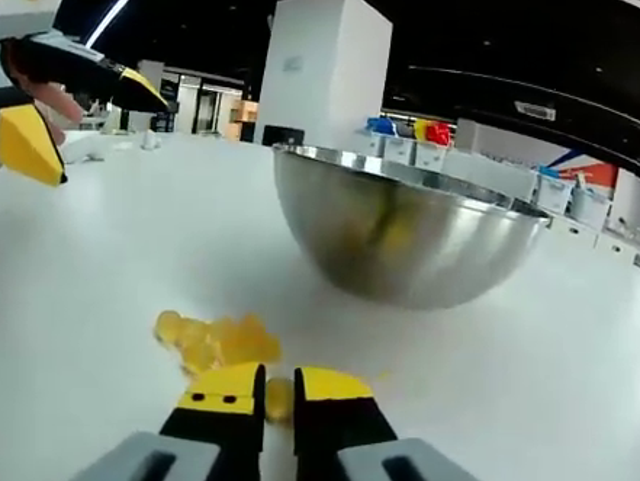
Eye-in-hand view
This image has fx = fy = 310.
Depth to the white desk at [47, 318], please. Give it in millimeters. It's about 104 mm away.
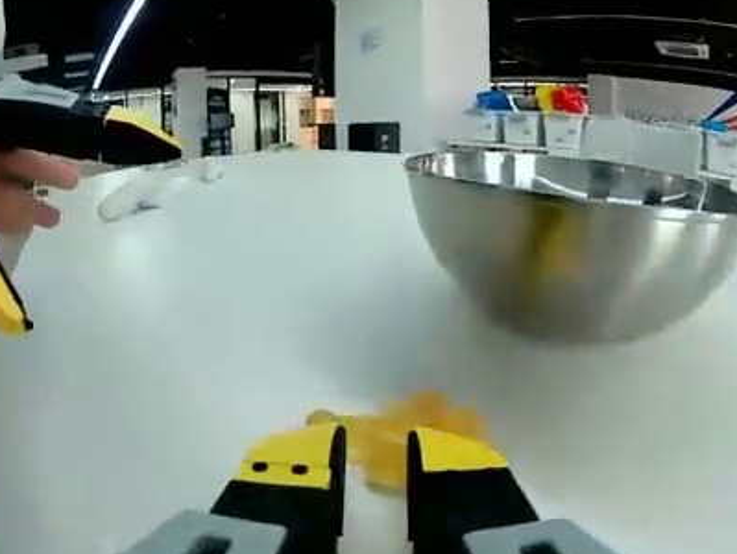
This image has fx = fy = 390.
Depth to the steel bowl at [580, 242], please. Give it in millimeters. It's about 112 mm away.
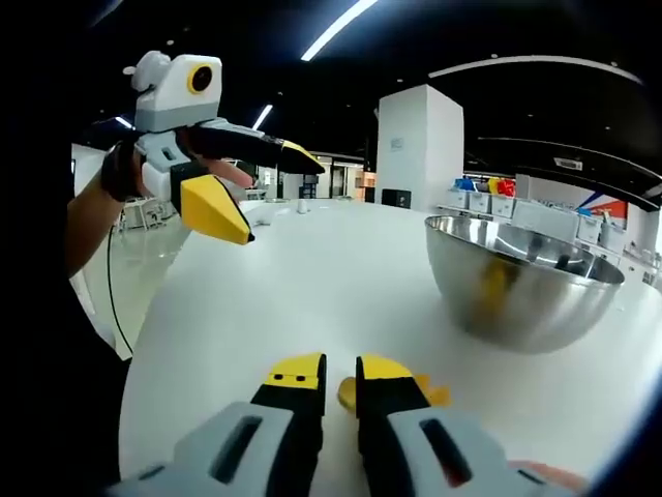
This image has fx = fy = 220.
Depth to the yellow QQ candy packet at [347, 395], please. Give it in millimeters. It's about 104 mm away.
